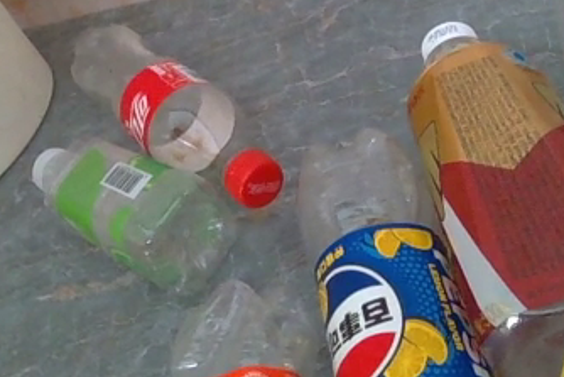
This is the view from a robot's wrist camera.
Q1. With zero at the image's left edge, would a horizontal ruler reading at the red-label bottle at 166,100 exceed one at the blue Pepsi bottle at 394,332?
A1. No.

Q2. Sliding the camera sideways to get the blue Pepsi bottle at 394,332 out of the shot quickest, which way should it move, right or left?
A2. Left.

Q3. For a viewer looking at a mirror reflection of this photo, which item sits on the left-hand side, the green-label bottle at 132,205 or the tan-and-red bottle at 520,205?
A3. The tan-and-red bottle.

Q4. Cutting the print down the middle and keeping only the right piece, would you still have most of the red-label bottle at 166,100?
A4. No.

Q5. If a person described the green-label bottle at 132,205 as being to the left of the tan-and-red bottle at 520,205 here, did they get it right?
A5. Yes.

